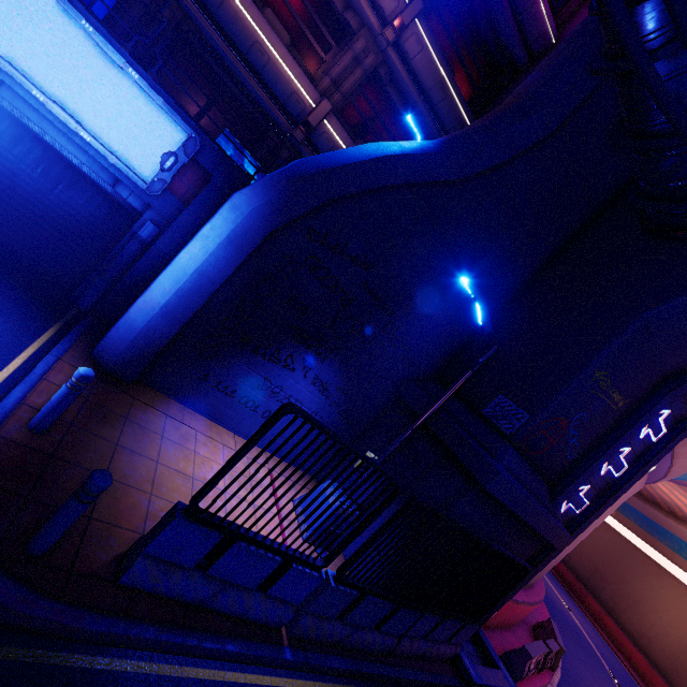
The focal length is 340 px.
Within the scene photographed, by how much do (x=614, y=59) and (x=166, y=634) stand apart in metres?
10.8

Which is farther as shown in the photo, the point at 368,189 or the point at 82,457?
the point at 368,189

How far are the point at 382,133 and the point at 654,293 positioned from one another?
461 inches

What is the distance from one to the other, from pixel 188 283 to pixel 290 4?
1184cm

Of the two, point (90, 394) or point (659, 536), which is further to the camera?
point (659, 536)

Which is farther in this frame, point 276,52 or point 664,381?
point 276,52

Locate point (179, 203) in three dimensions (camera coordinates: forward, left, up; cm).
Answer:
(775, 369, 316)

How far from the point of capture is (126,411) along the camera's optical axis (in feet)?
20.3

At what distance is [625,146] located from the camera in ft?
22.2

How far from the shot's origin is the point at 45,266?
7.94m

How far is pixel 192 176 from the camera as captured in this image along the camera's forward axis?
25.2ft

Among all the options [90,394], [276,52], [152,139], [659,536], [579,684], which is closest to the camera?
[90,394]

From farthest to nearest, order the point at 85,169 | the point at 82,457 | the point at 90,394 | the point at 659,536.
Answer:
1. the point at 659,536
2. the point at 85,169
3. the point at 90,394
4. the point at 82,457

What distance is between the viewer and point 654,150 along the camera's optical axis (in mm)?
6559

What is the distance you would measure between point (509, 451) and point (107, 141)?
10.2 metres

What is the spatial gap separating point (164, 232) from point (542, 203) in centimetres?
921

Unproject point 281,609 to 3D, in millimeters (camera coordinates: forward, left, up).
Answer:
(4934, 887, -3816)

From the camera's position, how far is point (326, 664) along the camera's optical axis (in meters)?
5.20

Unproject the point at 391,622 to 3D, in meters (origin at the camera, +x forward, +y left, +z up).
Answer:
(6.05, -0.84, -4.90)

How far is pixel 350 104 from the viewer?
1366cm

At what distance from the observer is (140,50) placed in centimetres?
1076

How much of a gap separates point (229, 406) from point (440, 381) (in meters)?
5.65

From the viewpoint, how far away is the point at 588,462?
8.42 metres
